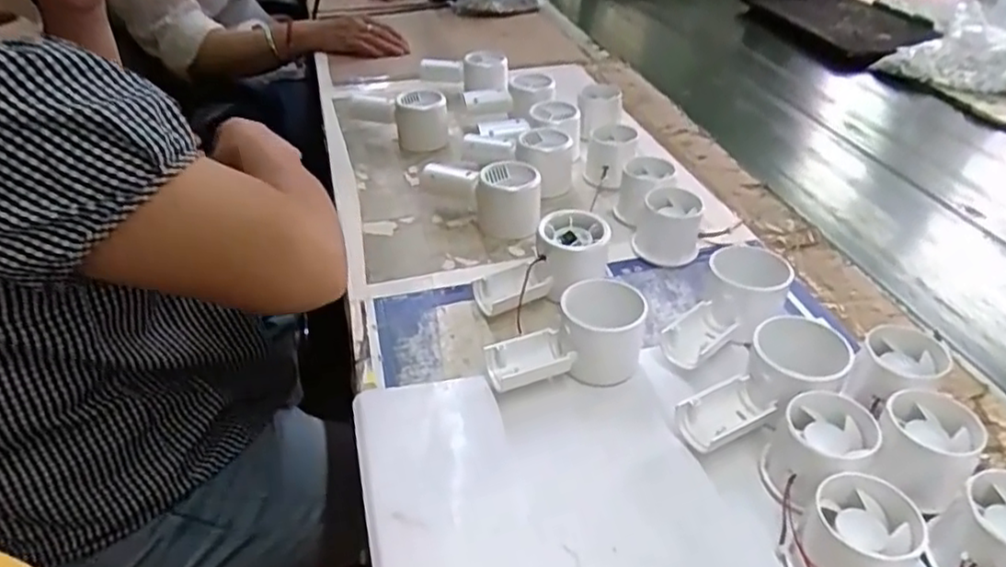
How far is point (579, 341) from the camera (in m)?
0.453
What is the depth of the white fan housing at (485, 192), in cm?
63.3
